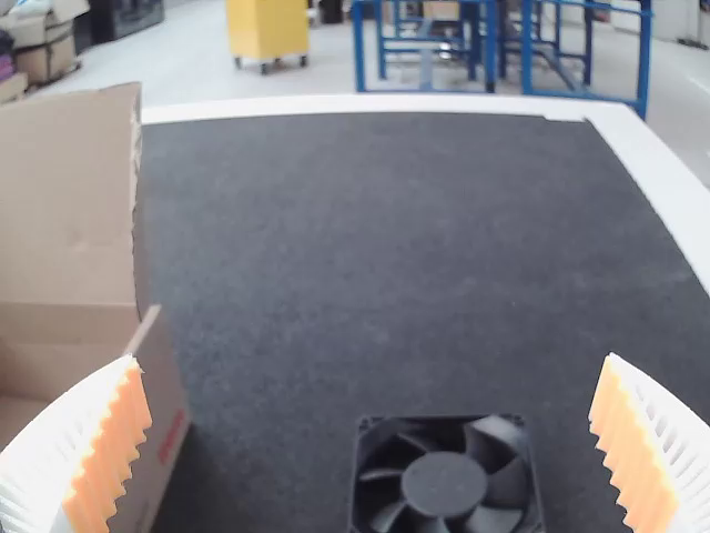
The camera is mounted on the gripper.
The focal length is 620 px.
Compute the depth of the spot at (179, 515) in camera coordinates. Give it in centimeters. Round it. 30 centimeters
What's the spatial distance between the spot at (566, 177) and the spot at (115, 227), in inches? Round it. 21 inches
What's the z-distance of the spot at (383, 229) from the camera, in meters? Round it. 0.59 meters
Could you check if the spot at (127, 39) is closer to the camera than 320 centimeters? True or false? False
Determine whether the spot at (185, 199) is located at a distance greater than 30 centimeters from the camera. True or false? True
